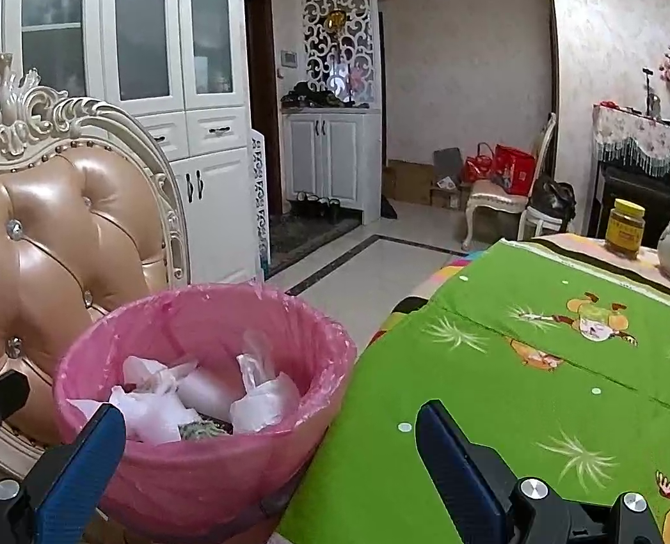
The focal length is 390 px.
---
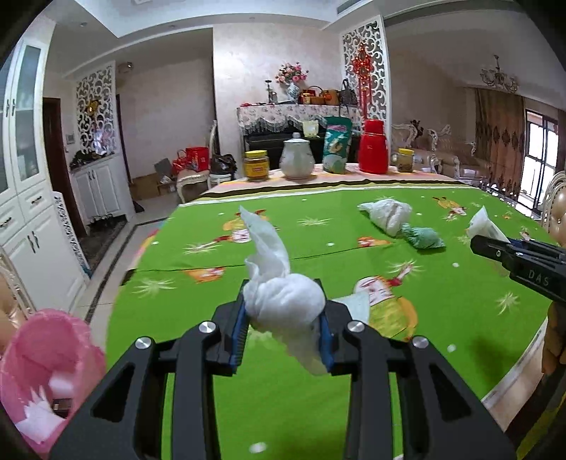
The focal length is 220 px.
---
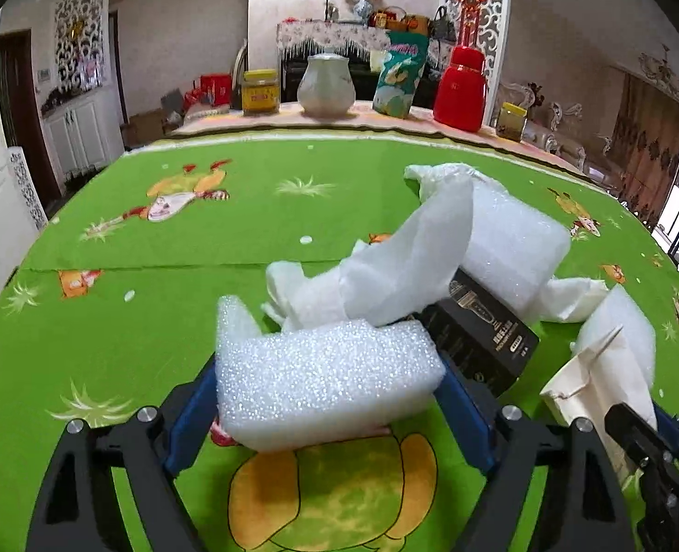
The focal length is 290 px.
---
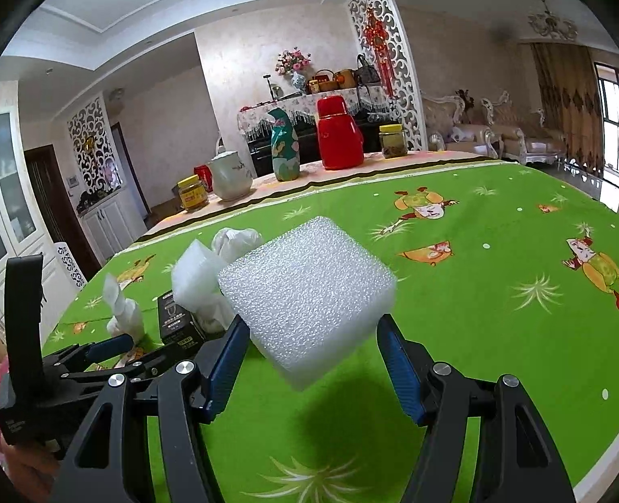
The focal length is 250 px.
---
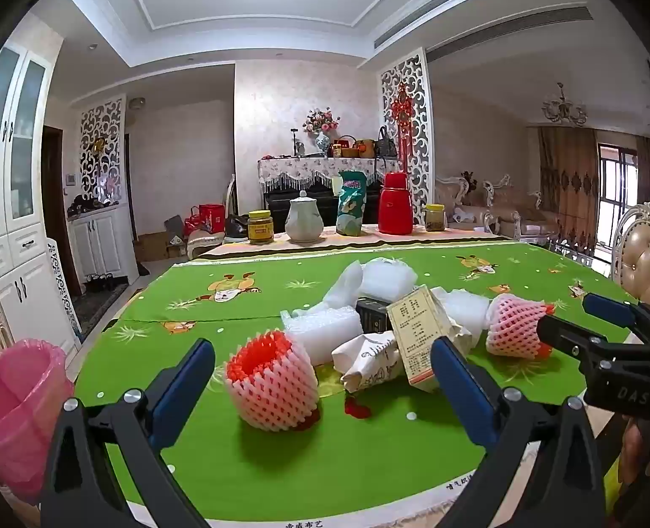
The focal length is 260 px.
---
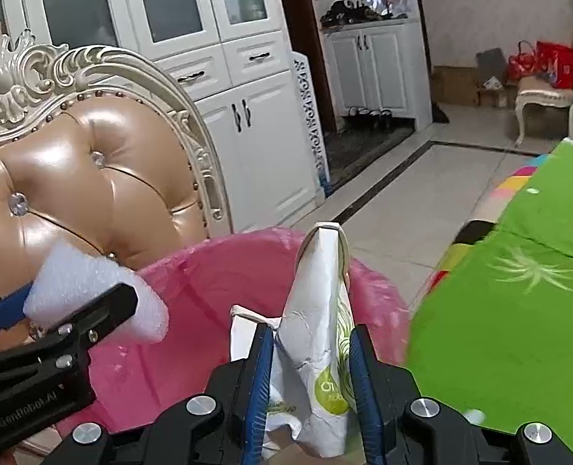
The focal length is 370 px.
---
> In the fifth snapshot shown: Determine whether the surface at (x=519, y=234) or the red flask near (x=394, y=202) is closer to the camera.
the red flask near (x=394, y=202)
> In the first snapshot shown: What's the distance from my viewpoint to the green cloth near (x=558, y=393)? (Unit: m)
0.31 m
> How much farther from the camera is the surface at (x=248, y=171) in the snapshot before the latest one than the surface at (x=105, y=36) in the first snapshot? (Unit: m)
1.55 m
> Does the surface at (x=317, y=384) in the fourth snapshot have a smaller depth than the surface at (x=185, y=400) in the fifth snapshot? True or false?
false
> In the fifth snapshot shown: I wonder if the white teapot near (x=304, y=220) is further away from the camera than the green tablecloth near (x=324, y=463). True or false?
true
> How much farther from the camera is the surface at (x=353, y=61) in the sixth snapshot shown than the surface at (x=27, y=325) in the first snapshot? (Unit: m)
2.70 m
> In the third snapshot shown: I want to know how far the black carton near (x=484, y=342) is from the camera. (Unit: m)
0.12 m
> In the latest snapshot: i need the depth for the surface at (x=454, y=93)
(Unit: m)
3.55 m
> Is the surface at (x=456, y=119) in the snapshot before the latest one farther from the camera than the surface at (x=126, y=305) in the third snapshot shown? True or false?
true
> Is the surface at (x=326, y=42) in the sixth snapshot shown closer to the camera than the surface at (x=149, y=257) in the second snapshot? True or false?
false
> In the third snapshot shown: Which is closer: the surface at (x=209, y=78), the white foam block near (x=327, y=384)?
the white foam block near (x=327, y=384)
